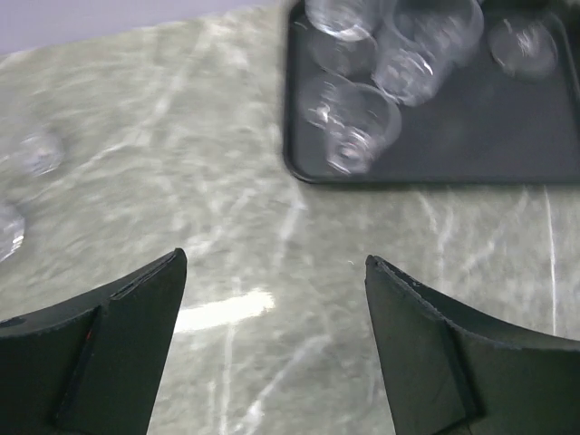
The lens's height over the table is three hundred forty millimetres.
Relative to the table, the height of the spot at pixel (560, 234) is zero millimetres.
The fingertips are one hundred ninety-two millimetres off the table.
